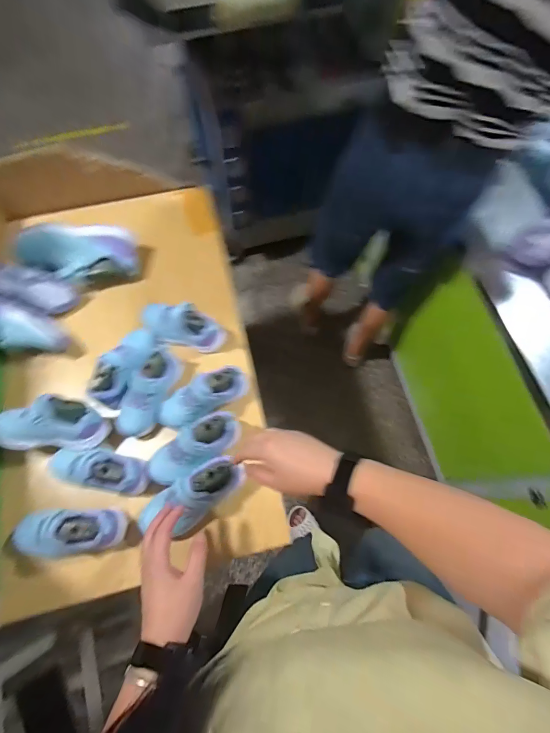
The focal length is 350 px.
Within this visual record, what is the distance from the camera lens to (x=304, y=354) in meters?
1.416

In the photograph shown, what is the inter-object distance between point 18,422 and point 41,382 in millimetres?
134

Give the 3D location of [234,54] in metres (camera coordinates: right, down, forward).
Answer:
(-0.116, -0.901, 1.004)

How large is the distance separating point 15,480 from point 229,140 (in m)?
1.141

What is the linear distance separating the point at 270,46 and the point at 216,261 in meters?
0.745

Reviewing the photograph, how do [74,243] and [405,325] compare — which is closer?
[74,243]

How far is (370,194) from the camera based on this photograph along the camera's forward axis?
804 mm

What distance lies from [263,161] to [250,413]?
0.978 metres

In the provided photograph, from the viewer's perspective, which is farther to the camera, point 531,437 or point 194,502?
point 531,437

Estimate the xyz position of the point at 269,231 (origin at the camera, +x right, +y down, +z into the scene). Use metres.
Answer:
(-0.026, -0.593, 1.530)

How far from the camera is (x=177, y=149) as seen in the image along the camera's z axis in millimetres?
1966

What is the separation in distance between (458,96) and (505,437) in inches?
33.60

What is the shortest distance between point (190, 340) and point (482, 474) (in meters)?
0.947

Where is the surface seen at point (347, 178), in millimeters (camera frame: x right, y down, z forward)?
(170, -442, 815)

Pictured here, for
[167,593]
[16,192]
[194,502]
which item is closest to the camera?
[167,593]

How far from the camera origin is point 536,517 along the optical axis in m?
0.880

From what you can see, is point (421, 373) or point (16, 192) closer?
point (16, 192)

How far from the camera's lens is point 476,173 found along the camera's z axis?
66.7 centimetres

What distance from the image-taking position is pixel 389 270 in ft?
3.550

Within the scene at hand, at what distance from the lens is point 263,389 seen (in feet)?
4.558

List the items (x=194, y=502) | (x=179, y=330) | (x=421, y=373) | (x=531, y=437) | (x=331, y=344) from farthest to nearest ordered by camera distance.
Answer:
(x=331, y=344), (x=421, y=373), (x=531, y=437), (x=179, y=330), (x=194, y=502)

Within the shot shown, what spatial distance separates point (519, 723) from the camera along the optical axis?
15.8 centimetres

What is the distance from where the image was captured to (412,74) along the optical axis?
22.19 inches
